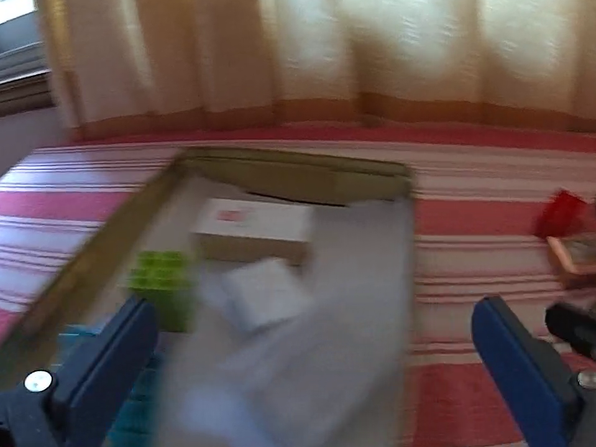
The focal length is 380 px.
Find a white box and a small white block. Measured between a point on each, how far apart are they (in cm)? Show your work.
White box: at (232, 230), depth ≈ 25.1 cm
Small white block: at (267, 294), depth ≈ 20.8 cm
Difference in the image plane ≈ 4.3 cm
Depth difference = 25.1 - 20.8 = 4.3 cm
Total distance = √(difference in the image plane² + depth difference²) = √(4.3² + 4.3²) = 6.1 cm
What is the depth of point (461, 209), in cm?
32.0
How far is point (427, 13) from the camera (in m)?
0.385
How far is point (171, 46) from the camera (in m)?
0.405
